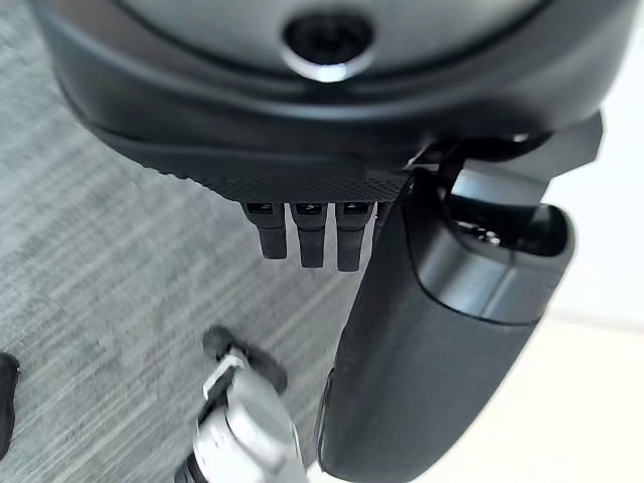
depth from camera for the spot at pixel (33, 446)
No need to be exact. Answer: around 55 centimeters
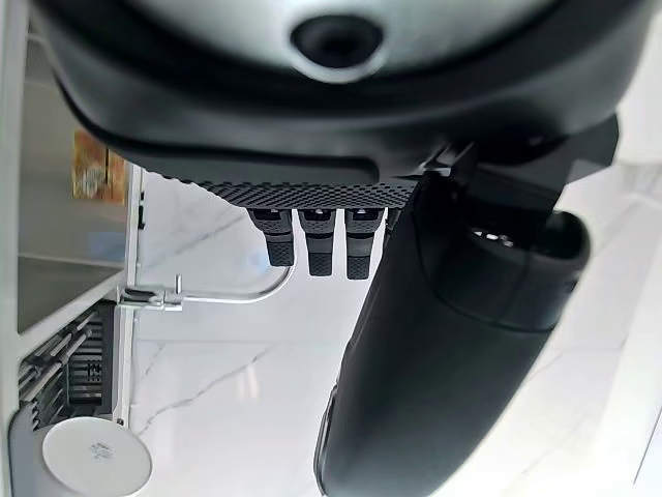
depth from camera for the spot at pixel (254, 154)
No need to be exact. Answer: around 6 centimeters
